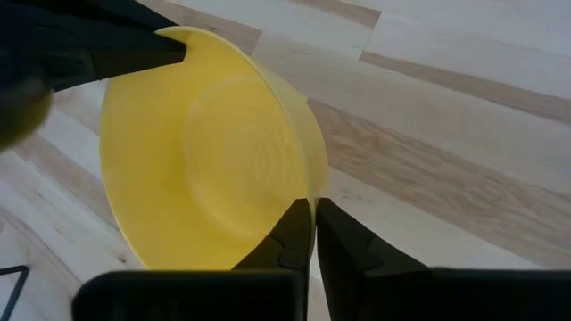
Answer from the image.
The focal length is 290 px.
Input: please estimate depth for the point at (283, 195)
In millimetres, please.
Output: about 140 millimeters
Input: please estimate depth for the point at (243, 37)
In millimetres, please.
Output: about 285 millimeters
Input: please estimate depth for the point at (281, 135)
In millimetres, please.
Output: about 138 millimeters
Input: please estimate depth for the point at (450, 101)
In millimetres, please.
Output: about 211 millimeters
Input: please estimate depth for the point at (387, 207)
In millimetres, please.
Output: about 219 millimeters
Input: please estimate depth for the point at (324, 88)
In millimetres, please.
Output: about 248 millimeters
